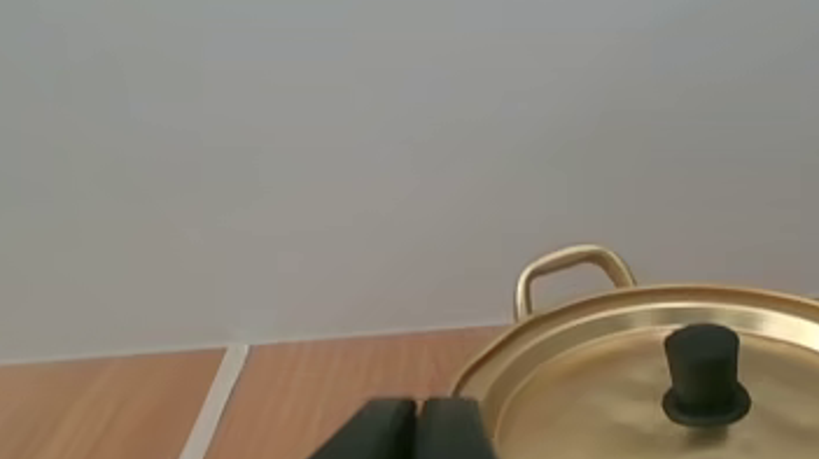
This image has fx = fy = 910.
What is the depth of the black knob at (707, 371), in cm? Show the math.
Physical span ≈ 3.1 cm
Edges: (707, 325), (707, 425)
Apparent span = 425 - 325 = 100 px
Depth = focal length · physical span / apparent span = 910 · 3.1 / 100 = 28.2 cm
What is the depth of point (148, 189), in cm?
47.4
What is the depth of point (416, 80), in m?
0.45
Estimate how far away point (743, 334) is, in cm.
34.9
